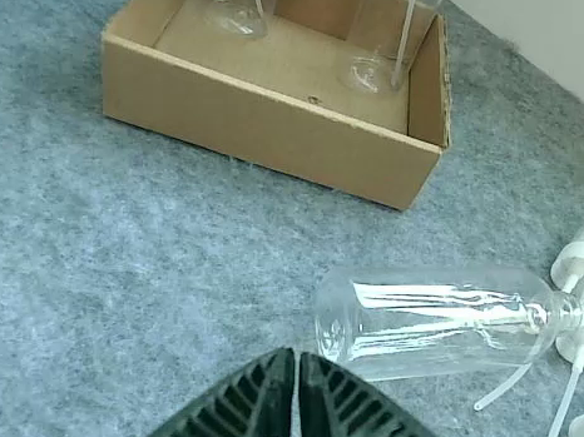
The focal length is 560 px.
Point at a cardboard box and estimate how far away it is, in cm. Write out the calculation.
Position in the image: (266, 103)
Endpoints: (121, 10), (448, 114)
Size in pixels = √((448 − 121)² + (114 − 10)²) = 343 px
True size ≈ 15.7 cm
Distance = focal length × true size / size in pixels = 560 × 15.7 / 343 = 25.6 cm
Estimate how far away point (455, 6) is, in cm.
47.1
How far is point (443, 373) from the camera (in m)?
0.229
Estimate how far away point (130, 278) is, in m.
0.212
